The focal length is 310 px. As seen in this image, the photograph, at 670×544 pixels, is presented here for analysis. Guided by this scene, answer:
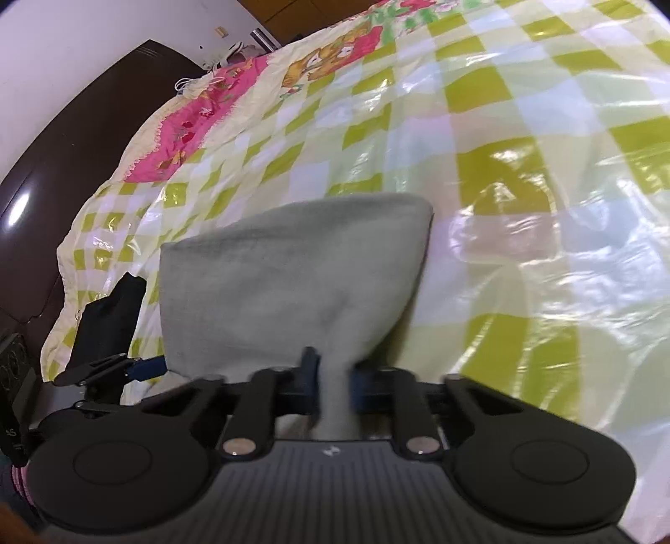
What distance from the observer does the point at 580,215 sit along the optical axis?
114 millimetres

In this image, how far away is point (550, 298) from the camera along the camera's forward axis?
0.111m

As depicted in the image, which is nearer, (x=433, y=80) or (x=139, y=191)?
(x=433, y=80)

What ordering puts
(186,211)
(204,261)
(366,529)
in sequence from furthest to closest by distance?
(186,211) > (204,261) > (366,529)

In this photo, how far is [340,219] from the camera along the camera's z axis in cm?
16.6

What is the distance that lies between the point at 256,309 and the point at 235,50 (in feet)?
5.732

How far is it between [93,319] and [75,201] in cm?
65.3

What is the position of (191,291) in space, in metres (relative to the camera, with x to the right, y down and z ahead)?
(-0.090, 0.005, 0.182)

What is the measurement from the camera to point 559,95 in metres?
0.149

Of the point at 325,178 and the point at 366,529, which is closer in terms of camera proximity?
the point at 366,529

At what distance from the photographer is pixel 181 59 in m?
1.104

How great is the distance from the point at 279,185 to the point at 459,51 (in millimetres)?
251

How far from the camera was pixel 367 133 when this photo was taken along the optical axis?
0.845 feet

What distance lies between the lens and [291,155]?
0.330 meters

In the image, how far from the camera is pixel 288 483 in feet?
0.154

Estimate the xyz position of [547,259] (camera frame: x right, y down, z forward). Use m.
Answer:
(0.099, -0.011, 0.118)

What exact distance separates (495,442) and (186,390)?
0.078 m

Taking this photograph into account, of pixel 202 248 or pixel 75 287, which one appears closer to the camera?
pixel 202 248

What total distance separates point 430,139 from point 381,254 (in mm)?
116

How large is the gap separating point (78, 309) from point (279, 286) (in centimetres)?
82.7

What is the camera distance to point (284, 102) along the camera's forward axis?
0.483 meters

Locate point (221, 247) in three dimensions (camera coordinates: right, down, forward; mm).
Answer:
(-72, -24, 189)

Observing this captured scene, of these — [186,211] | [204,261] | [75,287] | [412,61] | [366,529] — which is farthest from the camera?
[75,287]
